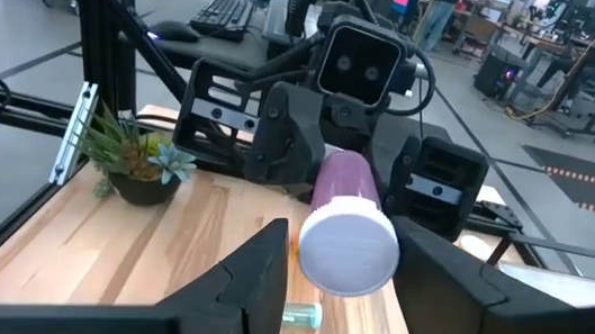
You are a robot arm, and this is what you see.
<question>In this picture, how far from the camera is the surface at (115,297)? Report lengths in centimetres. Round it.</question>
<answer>38 cm</answer>
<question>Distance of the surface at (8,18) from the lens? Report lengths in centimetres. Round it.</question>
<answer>305 cm</answer>
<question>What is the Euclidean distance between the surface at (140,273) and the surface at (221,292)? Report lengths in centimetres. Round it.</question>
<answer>40 cm</answer>
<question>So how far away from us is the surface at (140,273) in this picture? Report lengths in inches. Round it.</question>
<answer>16 in</answer>
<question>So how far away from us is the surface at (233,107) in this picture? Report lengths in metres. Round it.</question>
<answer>0.22 m</answer>
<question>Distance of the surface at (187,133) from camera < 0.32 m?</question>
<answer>Yes</answer>
